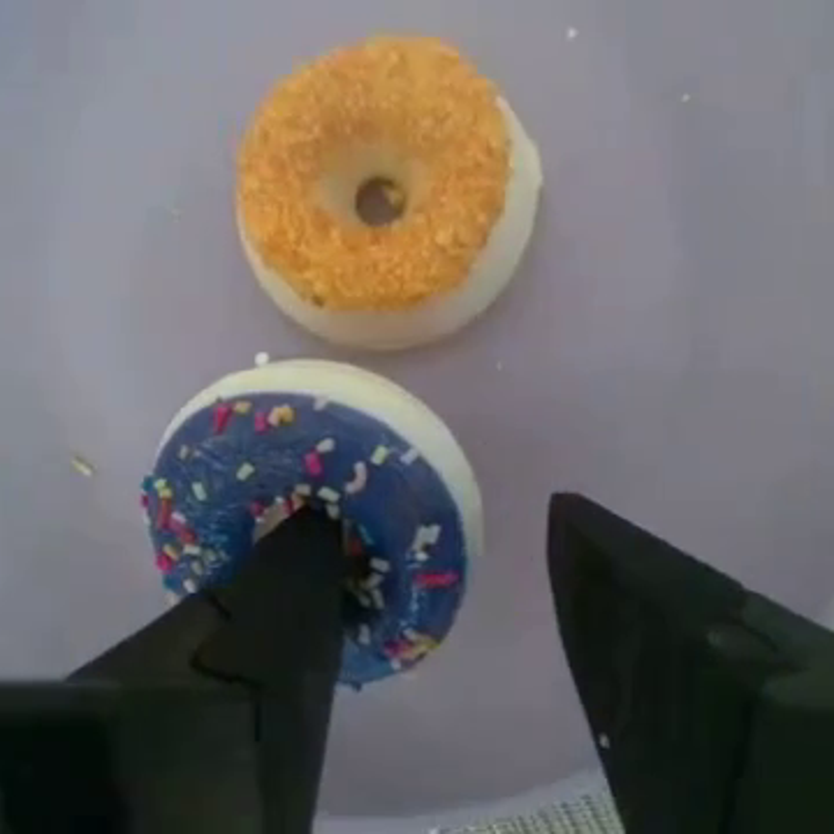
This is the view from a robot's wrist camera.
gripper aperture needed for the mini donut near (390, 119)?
0.047 meters
